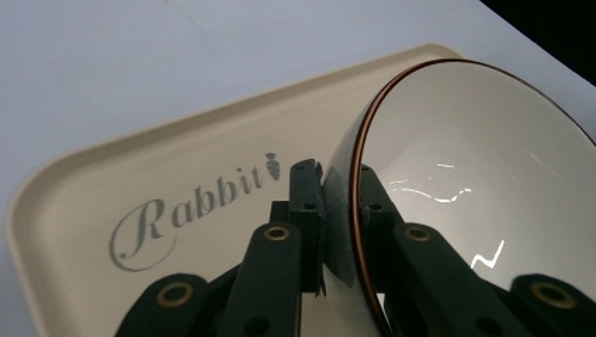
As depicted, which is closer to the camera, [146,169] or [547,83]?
[146,169]

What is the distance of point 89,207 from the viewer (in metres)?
0.149

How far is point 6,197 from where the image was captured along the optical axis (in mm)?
143

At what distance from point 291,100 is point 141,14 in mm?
136

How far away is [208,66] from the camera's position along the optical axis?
22.5 centimetres

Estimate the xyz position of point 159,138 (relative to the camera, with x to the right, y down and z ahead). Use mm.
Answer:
(-80, -18, 175)

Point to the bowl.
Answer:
(485, 183)

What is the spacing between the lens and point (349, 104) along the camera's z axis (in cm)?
24.4

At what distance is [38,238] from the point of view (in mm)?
135

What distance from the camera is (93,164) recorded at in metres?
0.157

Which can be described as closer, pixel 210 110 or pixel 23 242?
pixel 23 242

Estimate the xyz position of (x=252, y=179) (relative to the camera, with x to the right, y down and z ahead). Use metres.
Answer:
(-0.028, 0.006, 0.183)

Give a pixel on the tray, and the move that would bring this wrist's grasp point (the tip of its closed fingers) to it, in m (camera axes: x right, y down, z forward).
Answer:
[175,162], offset (-0.080, -0.011, 0.061)

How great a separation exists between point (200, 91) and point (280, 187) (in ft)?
0.294

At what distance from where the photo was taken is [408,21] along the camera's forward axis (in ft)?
1.158

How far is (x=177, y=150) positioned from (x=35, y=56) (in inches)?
4.34

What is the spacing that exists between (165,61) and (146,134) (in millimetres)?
75

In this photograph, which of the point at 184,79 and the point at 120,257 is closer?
the point at 120,257

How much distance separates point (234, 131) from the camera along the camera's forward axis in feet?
0.648
